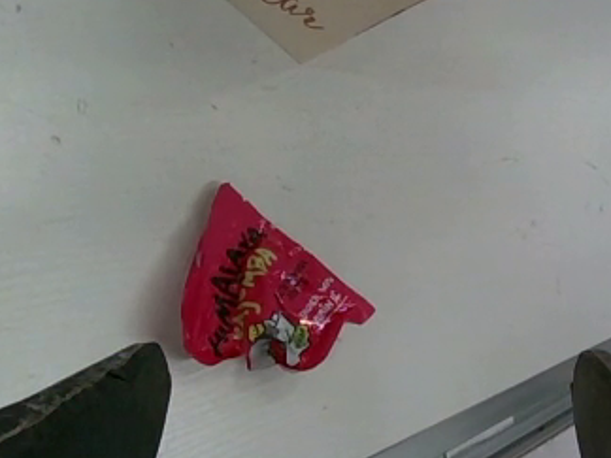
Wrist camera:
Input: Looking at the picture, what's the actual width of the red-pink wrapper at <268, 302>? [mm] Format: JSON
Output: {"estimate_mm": 80}
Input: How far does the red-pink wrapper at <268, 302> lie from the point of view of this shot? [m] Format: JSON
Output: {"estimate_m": 0.352}
